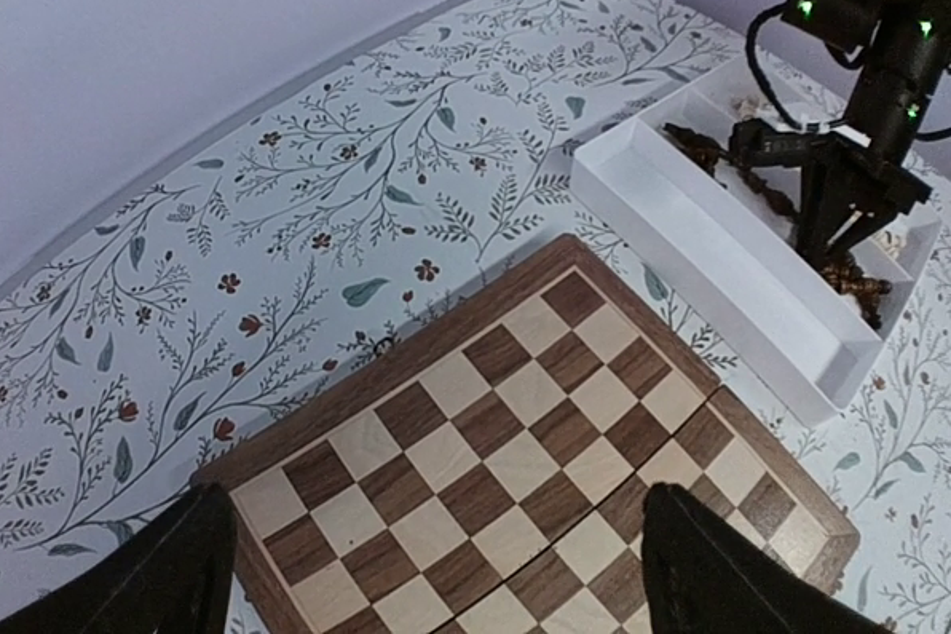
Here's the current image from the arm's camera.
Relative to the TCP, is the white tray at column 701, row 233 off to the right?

Yes

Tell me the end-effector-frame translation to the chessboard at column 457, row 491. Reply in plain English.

In the end effector's own frame, reaching the chessboard at column 457, row 491 takes a move of 1.1 cm to the right, 14.4 cm down and 12.1 cm forward.

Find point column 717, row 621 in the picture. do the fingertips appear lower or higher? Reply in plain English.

The fingertips are higher in the picture.

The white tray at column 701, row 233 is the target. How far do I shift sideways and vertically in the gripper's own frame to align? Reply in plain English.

To center the white tray at column 701, row 233 on the tool axis, the gripper moves 20.2 cm to the right and 7.1 cm down.

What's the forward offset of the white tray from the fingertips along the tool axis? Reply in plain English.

For the fingertips to be even with the white tray, the arm must advance 28.8 cm.

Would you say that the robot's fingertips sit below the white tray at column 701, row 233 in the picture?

Yes.

